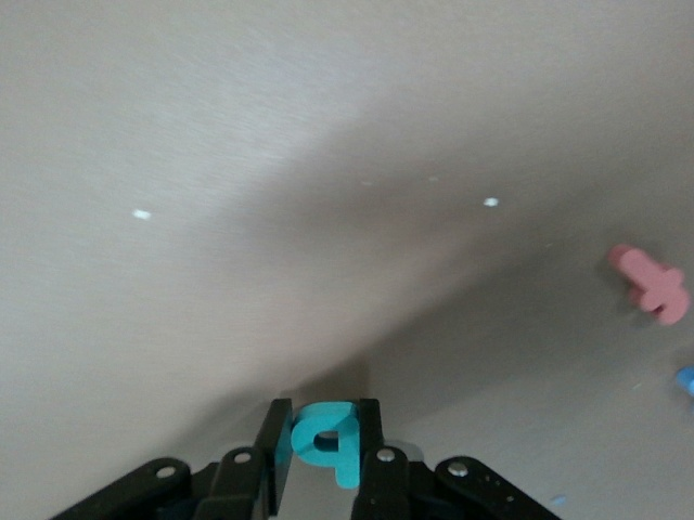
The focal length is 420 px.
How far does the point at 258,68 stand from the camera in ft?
0.456

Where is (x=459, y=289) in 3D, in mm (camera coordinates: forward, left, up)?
(155, -40, -9)

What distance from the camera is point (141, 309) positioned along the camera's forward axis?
15.7 cm

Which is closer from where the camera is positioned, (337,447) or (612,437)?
(337,447)

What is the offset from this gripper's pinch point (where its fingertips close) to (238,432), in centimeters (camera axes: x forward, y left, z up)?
(0.3, 3.5, -0.5)

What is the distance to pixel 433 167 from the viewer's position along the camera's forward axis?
5.74 inches

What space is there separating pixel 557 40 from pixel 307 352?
13.9 cm

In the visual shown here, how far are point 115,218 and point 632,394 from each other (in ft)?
0.683

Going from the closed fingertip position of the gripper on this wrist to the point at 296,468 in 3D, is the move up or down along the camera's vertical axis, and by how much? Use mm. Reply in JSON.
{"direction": "down", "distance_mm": 21}

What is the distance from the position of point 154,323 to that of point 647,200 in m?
0.186

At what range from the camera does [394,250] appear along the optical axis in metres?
0.152

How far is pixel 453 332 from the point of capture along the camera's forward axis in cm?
15.9

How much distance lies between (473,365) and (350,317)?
0.051 meters

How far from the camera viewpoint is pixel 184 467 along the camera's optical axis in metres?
0.111

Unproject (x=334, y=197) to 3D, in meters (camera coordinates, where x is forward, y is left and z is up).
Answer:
(0.148, 0.006, 0.024)

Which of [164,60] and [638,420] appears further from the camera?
[638,420]

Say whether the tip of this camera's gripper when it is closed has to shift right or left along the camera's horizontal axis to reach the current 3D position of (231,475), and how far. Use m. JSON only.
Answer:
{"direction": "left", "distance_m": 0.020}

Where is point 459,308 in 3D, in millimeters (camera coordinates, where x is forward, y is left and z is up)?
(157, -41, -16)

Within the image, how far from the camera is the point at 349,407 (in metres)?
0.147

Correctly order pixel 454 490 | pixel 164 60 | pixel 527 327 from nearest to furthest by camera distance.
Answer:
1. pixel 454 490
2. pixel 164 60
3. pixel 527 327

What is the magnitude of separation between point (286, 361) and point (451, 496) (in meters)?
0.079

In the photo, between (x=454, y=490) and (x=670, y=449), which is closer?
(x=454, y=490)

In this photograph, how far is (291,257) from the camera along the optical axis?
153 millimetres

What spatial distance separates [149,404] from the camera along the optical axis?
16.5 cm

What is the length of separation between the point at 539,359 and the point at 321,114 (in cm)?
12.2

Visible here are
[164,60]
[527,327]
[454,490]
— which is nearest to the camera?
[454,490]

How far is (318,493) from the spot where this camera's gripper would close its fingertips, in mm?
34
